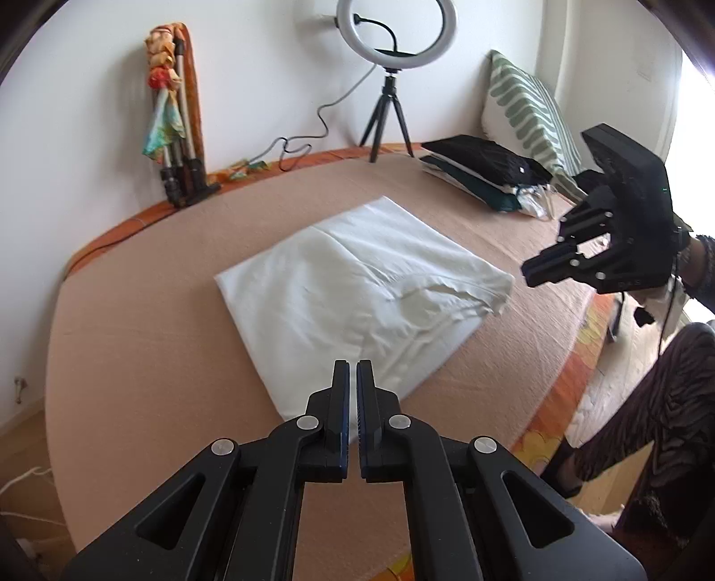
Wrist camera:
Prompt: Does the camera see the bed at column 148, row 339 from a shorter distance than pixel column 439, row 196?
[A] Yes [B] No
Response: [A] Yes

Prompt: What's the depth of pixel column 178, row 137 in this frame?
[A] 32.8 centimetres [B] 19.0 centimetres [C] 11.0 centimetres
Response: [A] 32.8 centimetres

Prompt: Can you estimate how far the bed at column 148, row 339 is from pixel column 468, row 425?
[A] 14.0 centimetres [B] 30.7 centimetres
Response: [B] 30.7 centimetres

Prompt: Tell which is farther away: pixel column 292, row 262 or pixel column 271, row 136.
[A] pixel column 292, row 262 [B] pixel column 271, row 136
Response: [B] pixel column 271, row 136

Prompt: Who's closer to the camera, pixel column 357, row 223 or pixel column 468, row 425?
[A] pixel column 468, row 425 [B] pixel column 357, row 223
Response: [A] pixel column 468, row 425

Prompt: the depth at pixel column 315, row 376?
[A] 10.4 centimetres [B] 5.5 centimetres [C] 19.7 centimetres [D] 2.9 centimetres
Response: [C] 19.7 centimetres

